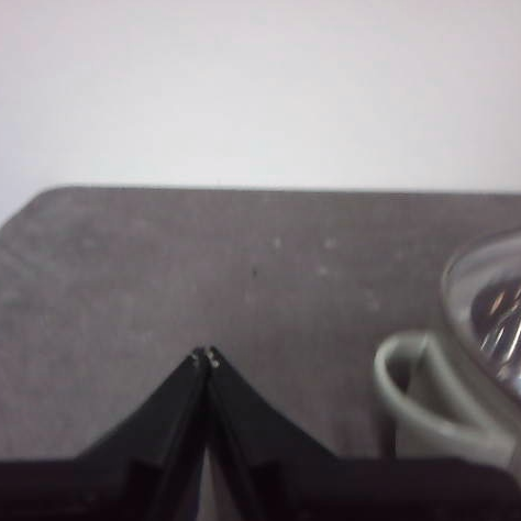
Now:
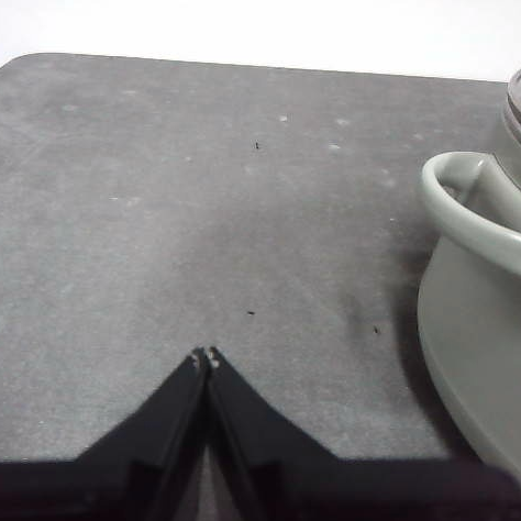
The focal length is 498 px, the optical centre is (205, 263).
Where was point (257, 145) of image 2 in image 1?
[255, 272]
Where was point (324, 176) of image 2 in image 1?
[315, 301]
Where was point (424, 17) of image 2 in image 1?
[397, 142]
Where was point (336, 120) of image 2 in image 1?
[325, 242]
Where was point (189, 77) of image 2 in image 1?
[193, 204]
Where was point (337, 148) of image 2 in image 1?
[326, 272]
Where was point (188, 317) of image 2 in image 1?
hidden
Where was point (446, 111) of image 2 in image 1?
[424, 227]
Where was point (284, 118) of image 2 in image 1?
[278, 242]
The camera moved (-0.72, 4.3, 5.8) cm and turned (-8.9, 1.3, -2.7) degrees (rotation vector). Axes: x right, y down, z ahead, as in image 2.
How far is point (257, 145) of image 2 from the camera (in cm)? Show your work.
In image 1: (255, 272)
Lens distortion: small
Without the rotation = (255, 272) rotated by (8.9, -1.3, 2.7) degrees = (245, 196)
Disparity in y = 196 - 145 = 51 px
Pixels from centre = 196 - 263 = -67 px
Depth = (focal length · move down - pixels from centre · move ahead) / disparity = (498 · 4.3 - (-67) · 5.8) / 51 = (2141.4 - (-388.6)) / 51 = 2530 / 51 = 49.6 cm
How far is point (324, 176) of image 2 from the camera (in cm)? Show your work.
In image 1: (315, 301)
Lens distortion: small
Without the rotation = (315, 301) rotated by (8.9, -1.3, 2.7) degrees = (303, 228)
Disparity in y = 228 - 176 = 52 px
Pixels from centre = 228 - 263 = -35 px
Depth = (focal length · move down - pixels from centre · move ahead) / disparity = (498 · 4.3 - (-35) · 5.8) / 52 = (2141.4 - (-203)) / 52 = 2344.4 / 52 = 45.1 cm
